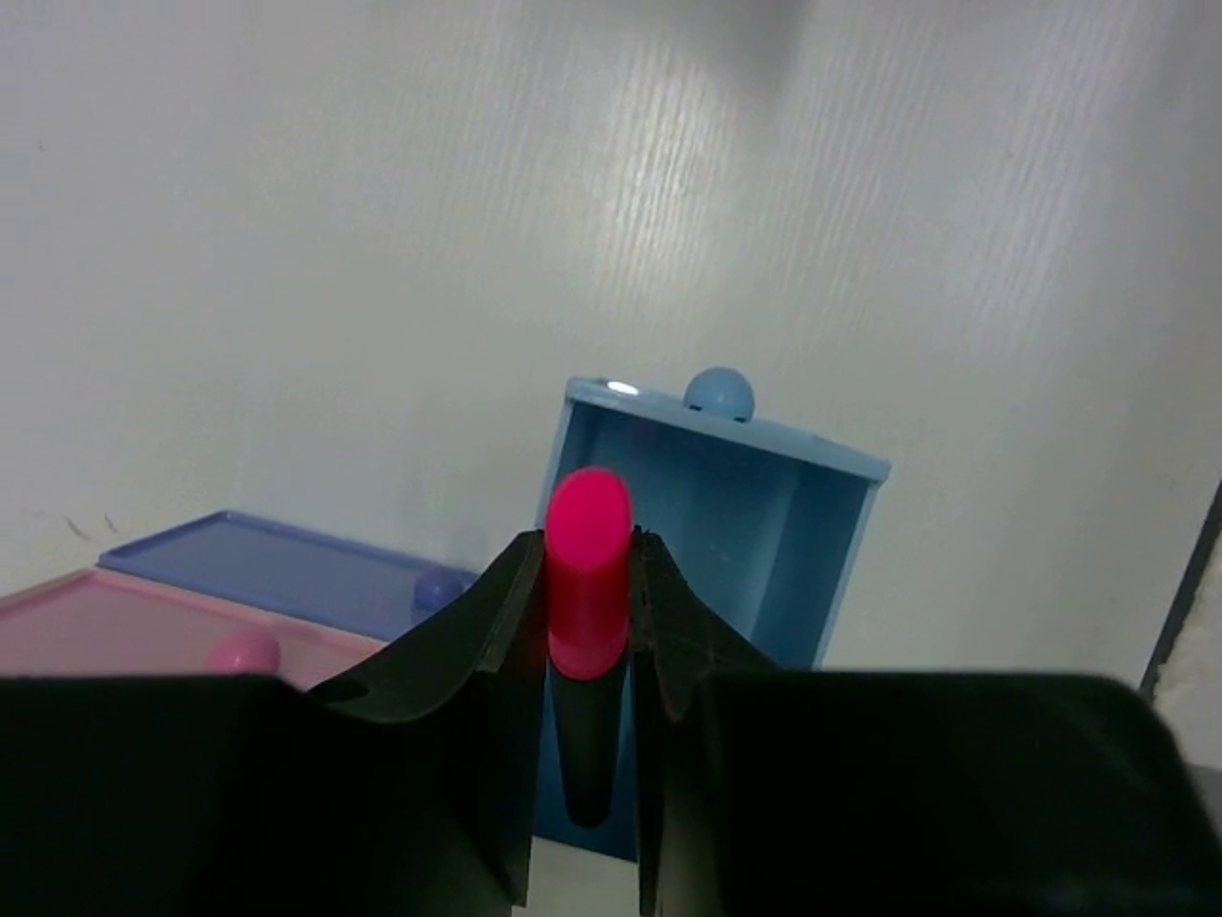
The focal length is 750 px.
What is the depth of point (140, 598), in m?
0.241
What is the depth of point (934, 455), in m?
0.315
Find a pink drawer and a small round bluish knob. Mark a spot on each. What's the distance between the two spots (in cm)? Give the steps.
Pink drawer: pixel (90, 621), depth ≈ 22.2 cm
Small round bluish knob: pixel (718, 390), depth ≈ 19.8 cm
Offset across the image ≈ 19.7 cm
Depth offset = 22.2 - 19.8 = 2.4 cm
Distance = sqrt(offset across the image^2 + depth offset^2) = sqrt(19.7^2 + 2.4^2) = 19.8 cm
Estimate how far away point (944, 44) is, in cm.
29.1
